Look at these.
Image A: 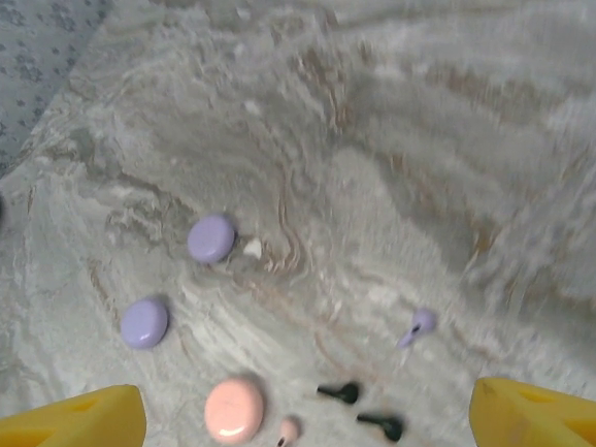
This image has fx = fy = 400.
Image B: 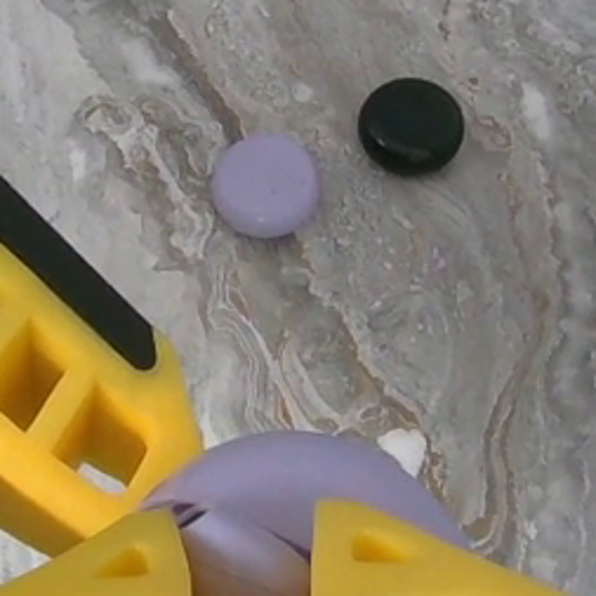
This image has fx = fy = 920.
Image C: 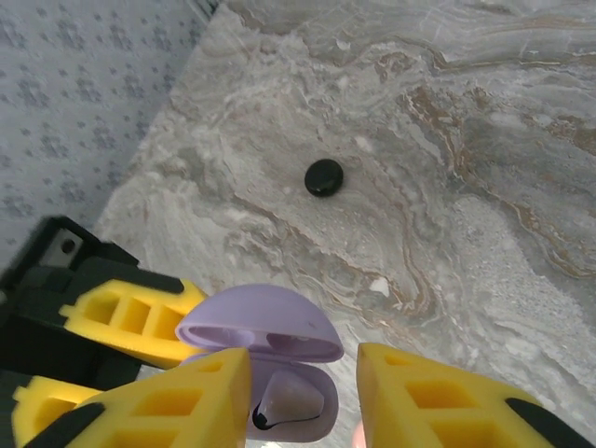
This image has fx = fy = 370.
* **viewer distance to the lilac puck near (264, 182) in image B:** 16.4 in
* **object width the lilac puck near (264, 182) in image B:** 1.9 in
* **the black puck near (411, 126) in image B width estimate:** 1.9 in
